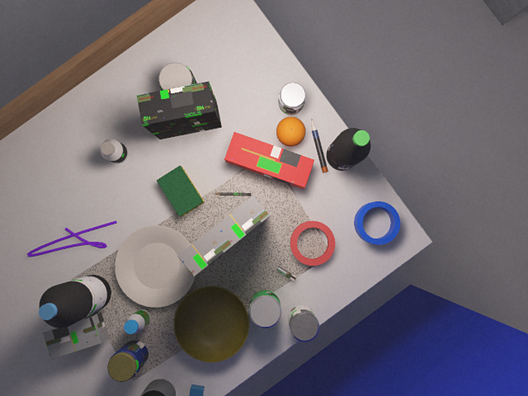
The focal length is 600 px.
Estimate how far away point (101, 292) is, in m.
1.372
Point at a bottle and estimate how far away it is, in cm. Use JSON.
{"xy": [73, 300], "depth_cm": 120.3}
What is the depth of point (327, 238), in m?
1.433
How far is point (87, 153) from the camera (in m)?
1.466
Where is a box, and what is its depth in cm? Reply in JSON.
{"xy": [76, 336], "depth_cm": 137.1}
